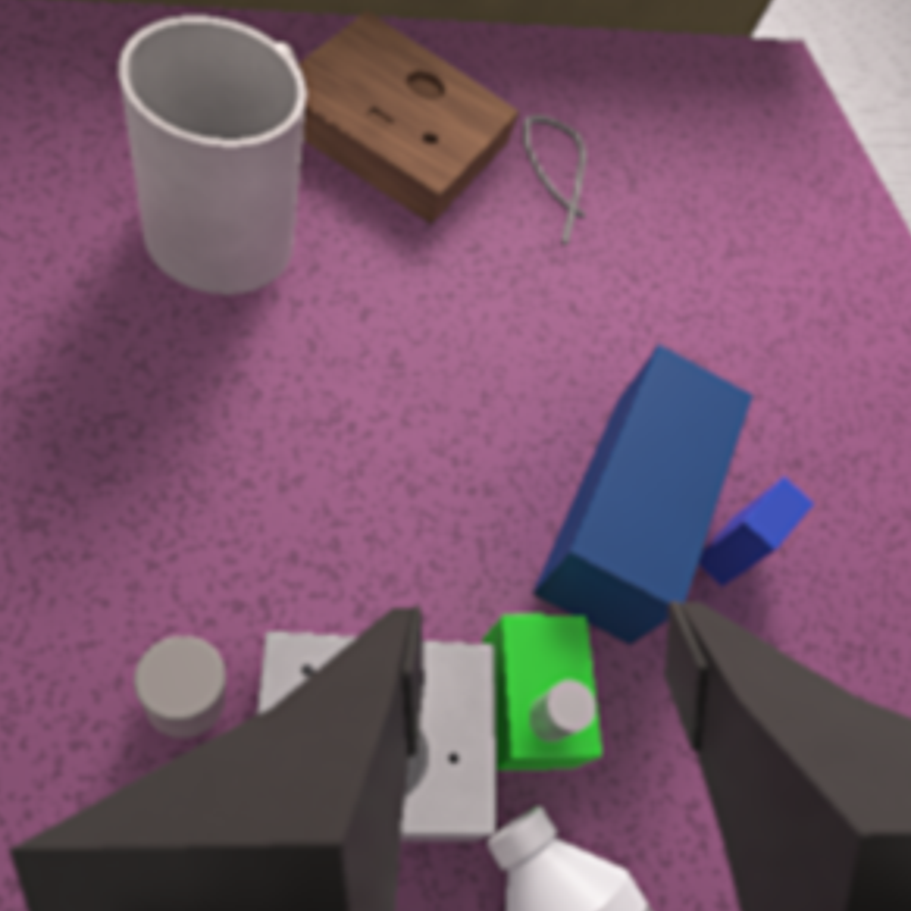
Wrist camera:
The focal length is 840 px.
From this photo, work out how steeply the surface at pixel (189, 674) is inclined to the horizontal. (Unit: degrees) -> 0°.
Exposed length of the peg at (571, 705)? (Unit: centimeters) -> 3.0 centimetres.
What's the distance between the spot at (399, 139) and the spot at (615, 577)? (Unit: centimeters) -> 33.7 centimetres.
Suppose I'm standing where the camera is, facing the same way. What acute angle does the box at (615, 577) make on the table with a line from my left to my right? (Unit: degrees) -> 65°.
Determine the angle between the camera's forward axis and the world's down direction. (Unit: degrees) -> 32°.
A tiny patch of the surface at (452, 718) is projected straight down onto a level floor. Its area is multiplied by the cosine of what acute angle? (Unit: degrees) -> 0°.
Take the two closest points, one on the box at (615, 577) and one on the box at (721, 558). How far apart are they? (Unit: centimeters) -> 1.9 centimetres.
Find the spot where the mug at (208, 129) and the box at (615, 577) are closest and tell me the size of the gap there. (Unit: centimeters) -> 22.5 centimetres.
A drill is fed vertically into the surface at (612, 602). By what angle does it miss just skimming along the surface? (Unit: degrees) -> 0°.
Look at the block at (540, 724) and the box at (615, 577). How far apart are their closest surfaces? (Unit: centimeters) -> 1.6 centimetres.
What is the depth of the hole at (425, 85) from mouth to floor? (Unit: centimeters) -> 0.8 centimetres.
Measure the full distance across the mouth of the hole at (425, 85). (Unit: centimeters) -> 2.8 centimetres.
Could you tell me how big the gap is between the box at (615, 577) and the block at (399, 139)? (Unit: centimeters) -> 17.5 centimetres.
